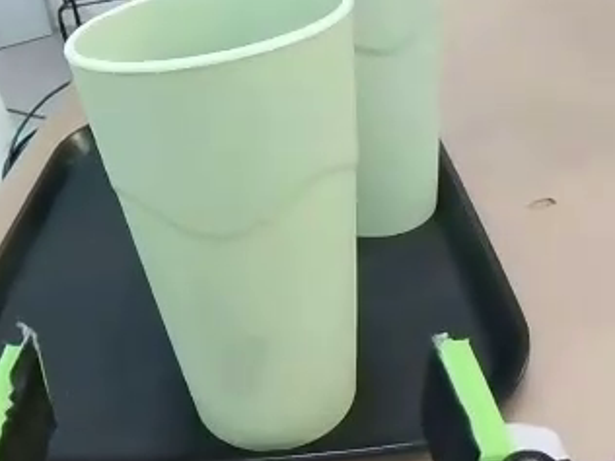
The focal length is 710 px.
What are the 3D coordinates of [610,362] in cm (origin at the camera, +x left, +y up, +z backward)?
(-12.8, -5.7, -27.8)

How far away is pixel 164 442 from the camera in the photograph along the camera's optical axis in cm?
26.5

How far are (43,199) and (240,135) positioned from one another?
300 millimetres

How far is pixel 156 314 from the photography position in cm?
33.4

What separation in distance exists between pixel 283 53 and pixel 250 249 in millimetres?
59

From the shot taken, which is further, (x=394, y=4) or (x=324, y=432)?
(x=394, y=4)

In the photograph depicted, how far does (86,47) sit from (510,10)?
1.898ft

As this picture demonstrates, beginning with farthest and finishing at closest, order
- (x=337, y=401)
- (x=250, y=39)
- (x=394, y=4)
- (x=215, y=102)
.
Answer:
(x=394, y=4) → (x=337, y=401) → (x=250, y=39) → (x=215, y=102)

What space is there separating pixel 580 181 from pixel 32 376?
13.78 inches

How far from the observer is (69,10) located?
12.857 ft

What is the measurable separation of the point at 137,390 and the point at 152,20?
0.504ft

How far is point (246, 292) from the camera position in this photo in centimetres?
21.1

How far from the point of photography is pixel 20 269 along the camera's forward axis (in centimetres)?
37.6

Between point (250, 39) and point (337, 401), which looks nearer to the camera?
point (250, 39)

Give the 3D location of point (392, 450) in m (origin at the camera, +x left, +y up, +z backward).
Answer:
(-0.031, -0.079, -0.245)

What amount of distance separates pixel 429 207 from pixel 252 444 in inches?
6.66

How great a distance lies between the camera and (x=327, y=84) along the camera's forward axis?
0.615 feet

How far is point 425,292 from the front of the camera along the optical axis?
1.065ft

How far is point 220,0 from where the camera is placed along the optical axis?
0.236m

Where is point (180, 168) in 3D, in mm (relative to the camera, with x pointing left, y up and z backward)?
(34, 16, -184)

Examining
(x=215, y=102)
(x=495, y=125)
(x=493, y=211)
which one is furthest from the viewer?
(x=495, y=125)

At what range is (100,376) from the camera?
0.979 ft

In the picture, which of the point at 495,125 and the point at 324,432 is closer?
the point at 324,432
